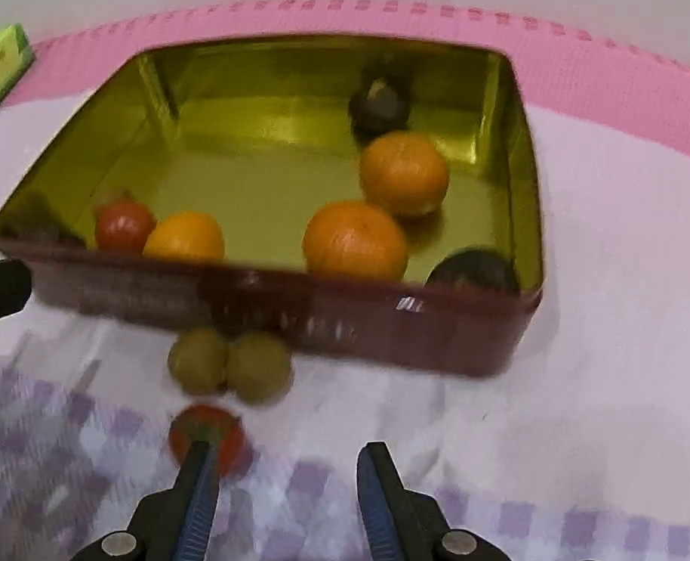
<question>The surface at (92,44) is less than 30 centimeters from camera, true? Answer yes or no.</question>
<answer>no</answer>
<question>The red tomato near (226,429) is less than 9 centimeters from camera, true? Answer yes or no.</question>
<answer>no</answer>
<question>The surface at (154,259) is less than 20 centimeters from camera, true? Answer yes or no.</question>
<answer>yes</answer>
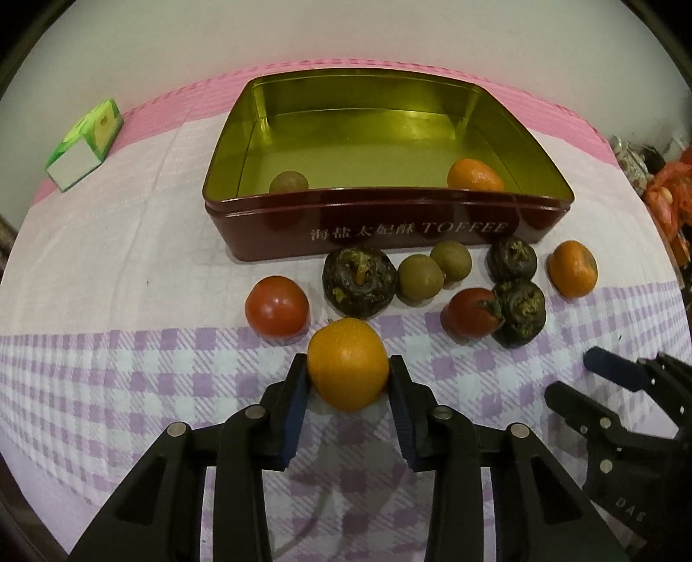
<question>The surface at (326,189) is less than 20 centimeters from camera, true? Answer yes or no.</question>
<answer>yes</answer>
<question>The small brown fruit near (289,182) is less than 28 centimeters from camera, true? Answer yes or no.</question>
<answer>yes</answer>
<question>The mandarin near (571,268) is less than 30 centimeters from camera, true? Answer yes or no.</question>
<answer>yes</answer>
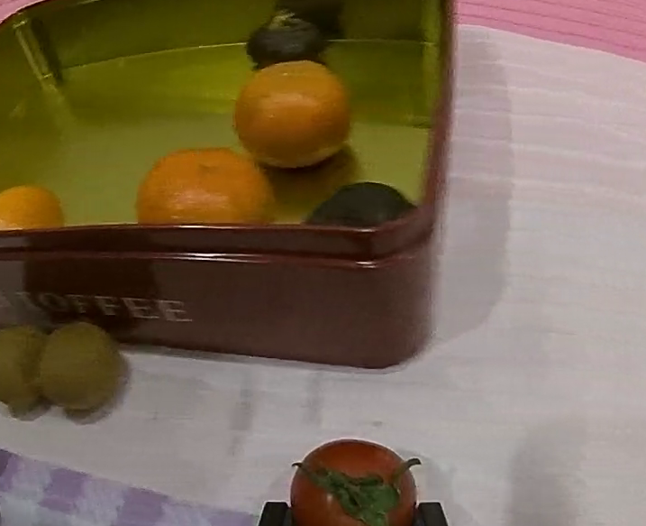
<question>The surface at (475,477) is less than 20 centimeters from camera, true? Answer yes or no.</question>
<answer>yes</answer>
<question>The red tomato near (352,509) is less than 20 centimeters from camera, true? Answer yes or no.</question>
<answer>yes</answer>
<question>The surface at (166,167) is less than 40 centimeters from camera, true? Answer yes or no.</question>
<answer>yes</answer>
